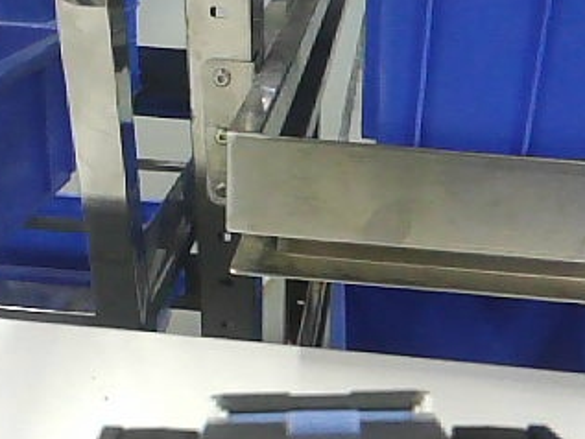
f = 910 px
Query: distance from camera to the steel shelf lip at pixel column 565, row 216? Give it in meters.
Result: 0.566
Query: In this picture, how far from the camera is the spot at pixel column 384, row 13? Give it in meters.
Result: 0.545
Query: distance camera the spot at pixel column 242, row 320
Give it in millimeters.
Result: 816
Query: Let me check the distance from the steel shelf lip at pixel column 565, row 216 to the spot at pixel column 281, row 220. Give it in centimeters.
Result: 18.0
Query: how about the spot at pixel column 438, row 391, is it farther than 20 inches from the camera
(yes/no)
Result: yes
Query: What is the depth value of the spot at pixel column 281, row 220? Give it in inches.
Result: 23.3
